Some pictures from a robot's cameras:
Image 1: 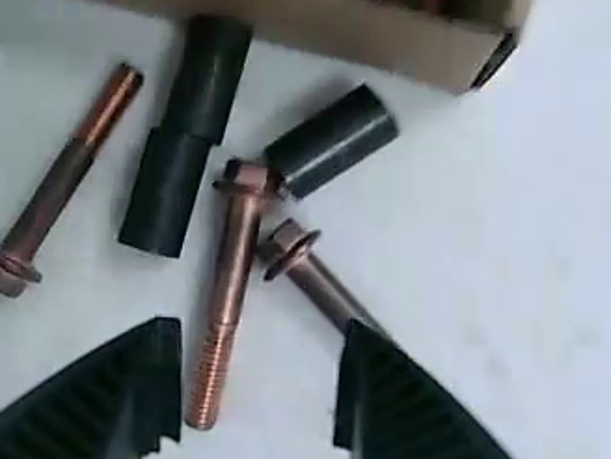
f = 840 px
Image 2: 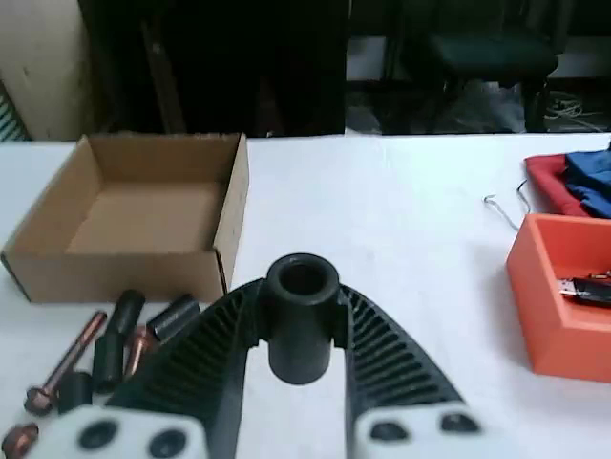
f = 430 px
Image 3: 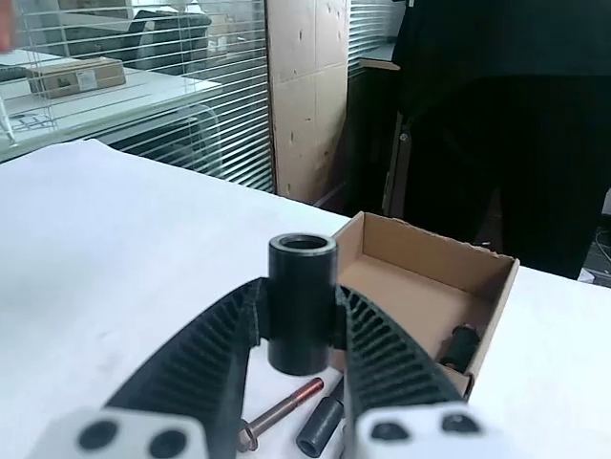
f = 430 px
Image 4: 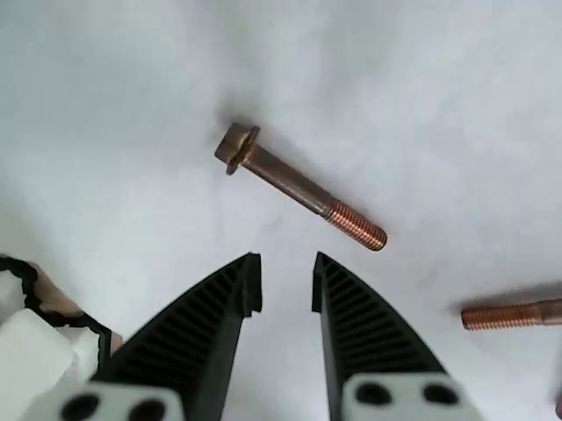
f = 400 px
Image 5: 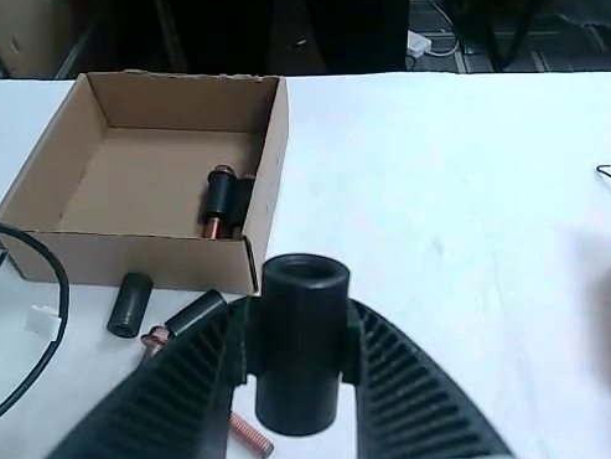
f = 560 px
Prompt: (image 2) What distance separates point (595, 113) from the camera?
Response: 70.5 inches

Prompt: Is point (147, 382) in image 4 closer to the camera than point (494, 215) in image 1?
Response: Yes

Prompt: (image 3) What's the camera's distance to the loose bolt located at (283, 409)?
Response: 11.5 inches

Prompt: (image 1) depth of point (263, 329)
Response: 8.9 inches

